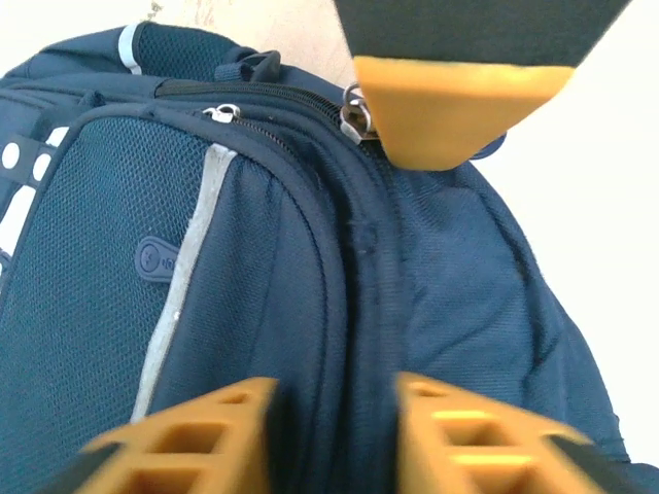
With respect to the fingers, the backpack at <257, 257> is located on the left.
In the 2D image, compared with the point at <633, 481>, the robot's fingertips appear higher.
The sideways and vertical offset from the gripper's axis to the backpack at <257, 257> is 0.020 m left and 0.022 m up.
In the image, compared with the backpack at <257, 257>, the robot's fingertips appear lower.
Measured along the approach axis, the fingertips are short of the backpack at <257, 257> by 0.026 m.
